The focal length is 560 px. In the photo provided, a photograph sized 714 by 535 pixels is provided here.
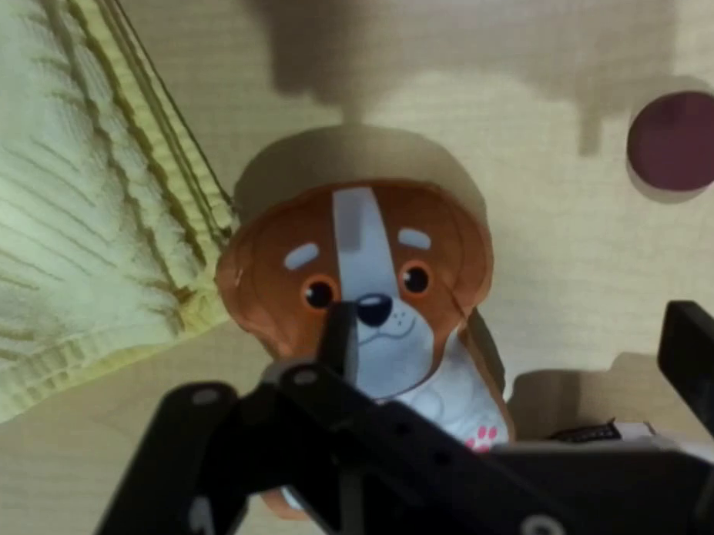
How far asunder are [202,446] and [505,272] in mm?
180

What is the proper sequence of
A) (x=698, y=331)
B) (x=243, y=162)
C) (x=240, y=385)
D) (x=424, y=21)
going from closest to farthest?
1. (x=698, y=331)
2. (x=424, y=21)
3. (x=243, y=162)
4. (x=240, y=385)

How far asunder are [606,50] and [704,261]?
10.0 centimetres

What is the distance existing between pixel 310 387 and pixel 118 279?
0.490 feet

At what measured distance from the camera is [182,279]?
0.243 m

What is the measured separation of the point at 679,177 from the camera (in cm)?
22.5

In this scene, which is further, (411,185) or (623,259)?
(623,259)

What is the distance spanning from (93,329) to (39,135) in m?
0.080

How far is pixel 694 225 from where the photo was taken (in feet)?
0.763

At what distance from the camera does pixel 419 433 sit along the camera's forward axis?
90mm

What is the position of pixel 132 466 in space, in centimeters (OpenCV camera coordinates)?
(-3.6, 3.2, 9.4)

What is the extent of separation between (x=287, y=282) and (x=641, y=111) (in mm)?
160

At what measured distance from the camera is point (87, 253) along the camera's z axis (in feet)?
0.765

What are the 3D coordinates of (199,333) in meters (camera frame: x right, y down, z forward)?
(-0.071, 0.030, 0.264)

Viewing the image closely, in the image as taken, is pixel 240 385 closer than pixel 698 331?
No

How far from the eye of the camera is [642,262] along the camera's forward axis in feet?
0.784

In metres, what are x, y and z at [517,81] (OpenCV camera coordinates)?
(0.067, -0.077, 0.231)

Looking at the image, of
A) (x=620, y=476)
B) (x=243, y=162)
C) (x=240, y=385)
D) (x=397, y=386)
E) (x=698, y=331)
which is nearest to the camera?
(x=620, y=476)

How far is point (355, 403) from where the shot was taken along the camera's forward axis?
4.19 inches

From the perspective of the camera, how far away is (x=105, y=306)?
9.52 inches

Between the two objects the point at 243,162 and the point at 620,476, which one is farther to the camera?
the point at 243,162

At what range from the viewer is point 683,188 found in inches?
8.88

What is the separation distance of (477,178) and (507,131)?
0.023 m
